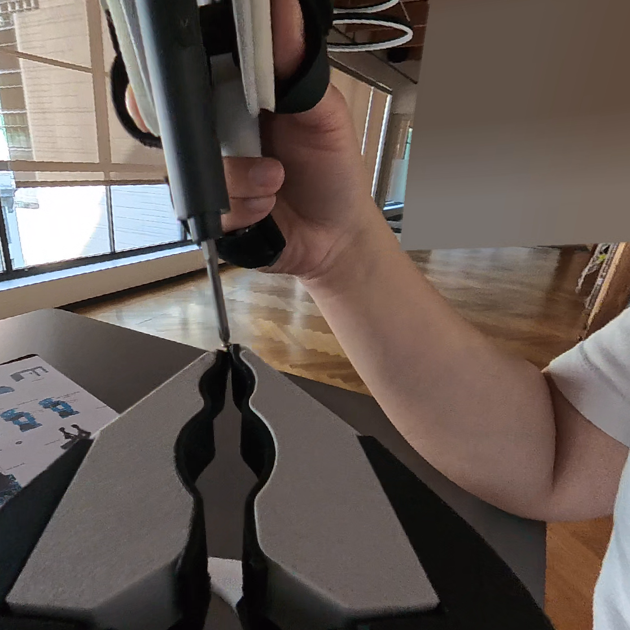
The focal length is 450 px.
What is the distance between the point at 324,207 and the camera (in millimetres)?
248

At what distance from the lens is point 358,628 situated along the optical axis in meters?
0.06

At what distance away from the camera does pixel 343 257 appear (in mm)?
273

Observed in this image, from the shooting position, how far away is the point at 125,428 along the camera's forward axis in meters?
0.09

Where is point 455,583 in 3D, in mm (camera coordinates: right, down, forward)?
(20, 40, 66)

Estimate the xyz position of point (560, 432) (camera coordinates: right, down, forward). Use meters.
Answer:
(0.170, 0.092, 0.356)

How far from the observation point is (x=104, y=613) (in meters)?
0.05

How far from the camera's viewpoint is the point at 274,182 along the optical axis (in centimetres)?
20.9

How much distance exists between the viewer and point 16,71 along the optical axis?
135.25 inches

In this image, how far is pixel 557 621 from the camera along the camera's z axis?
1.50 metres

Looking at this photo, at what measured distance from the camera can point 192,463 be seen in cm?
9.4
